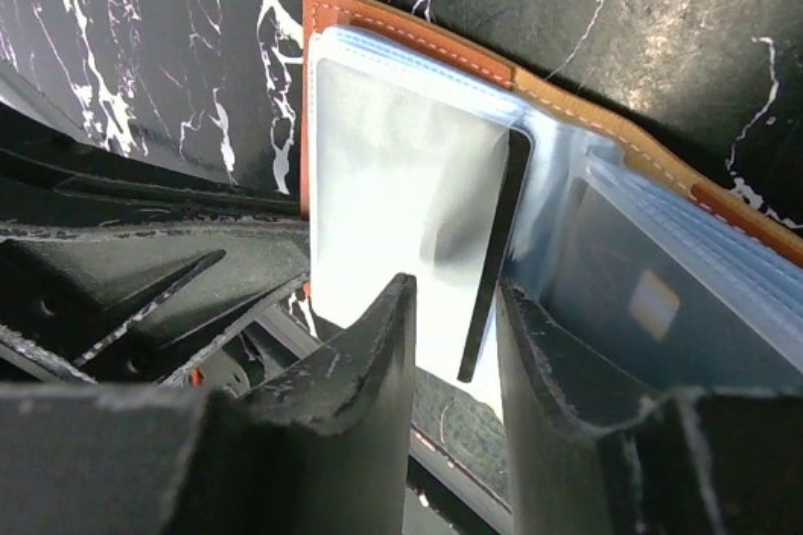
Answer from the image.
How far would my fingertips travel in a straight line to get to the small brown leather-like folding wallet at pixel x=329, y=8?
(a) 7.5 centimetres
(b) 3.6 centimetres
(c) 5.2 centimetres
(a) 7.5 centimetres
